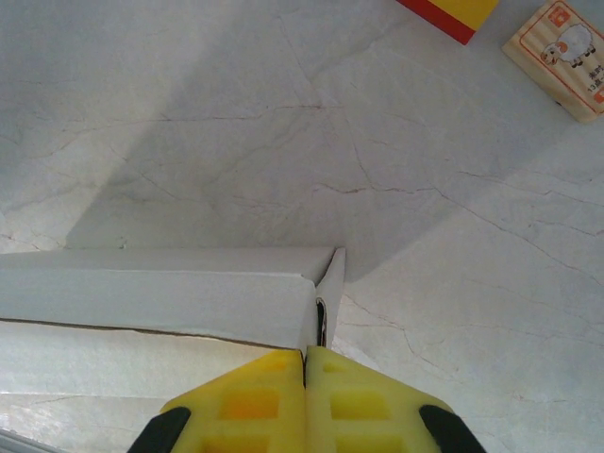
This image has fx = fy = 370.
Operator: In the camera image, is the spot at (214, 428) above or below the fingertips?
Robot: Below.
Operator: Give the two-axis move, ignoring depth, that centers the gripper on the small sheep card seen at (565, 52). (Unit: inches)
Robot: right 5.2, up 2.8
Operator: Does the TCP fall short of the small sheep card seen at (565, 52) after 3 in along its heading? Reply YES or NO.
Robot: YES.
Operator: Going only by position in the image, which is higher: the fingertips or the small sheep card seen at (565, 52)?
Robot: The small sheep card seen at (565, 52).
